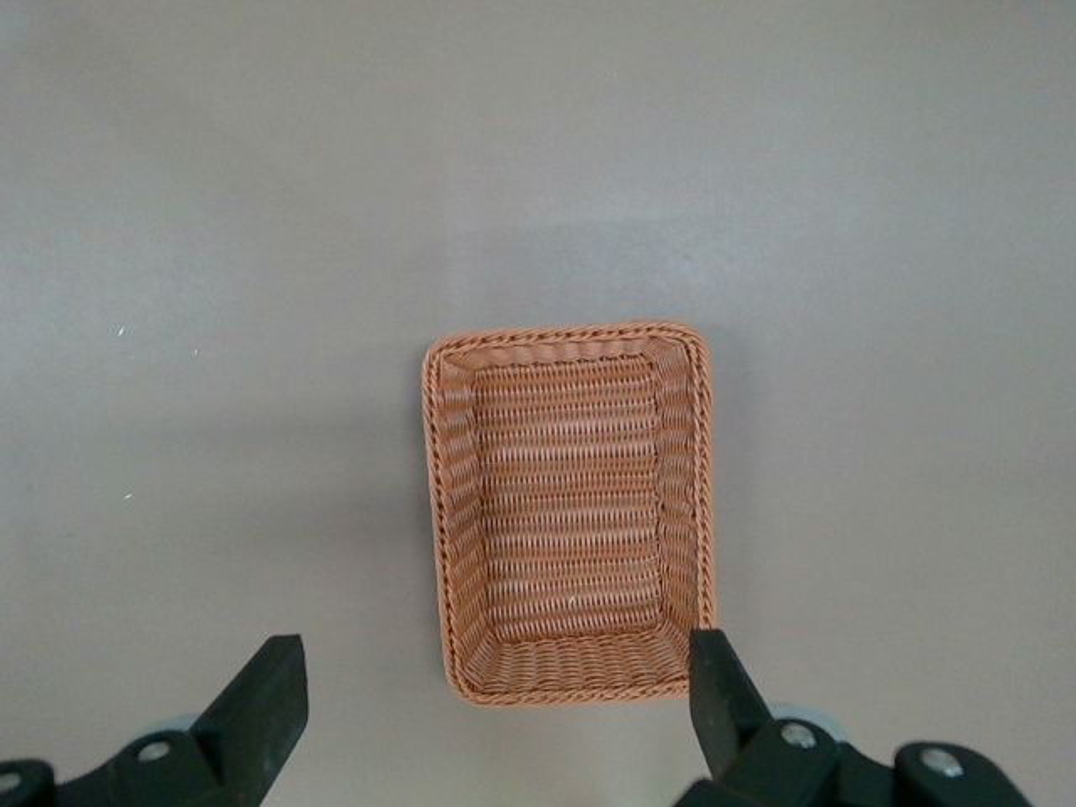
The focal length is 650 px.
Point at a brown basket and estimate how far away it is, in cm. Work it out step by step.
Pixel: (569, 432)
Endpoints: (562, 327), (586, 700)
Size in the image = √((586 − 562)² + (700 − 327)²) = 374 px
Physical size ≈ 32.7 cm
Distance from the camera = focal length × physical size ÷ size in the image = 650 × 32.7 ÷ 374 = 56.8 cm
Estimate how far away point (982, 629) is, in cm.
63.3
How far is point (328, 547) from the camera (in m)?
0.627
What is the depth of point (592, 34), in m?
0.563
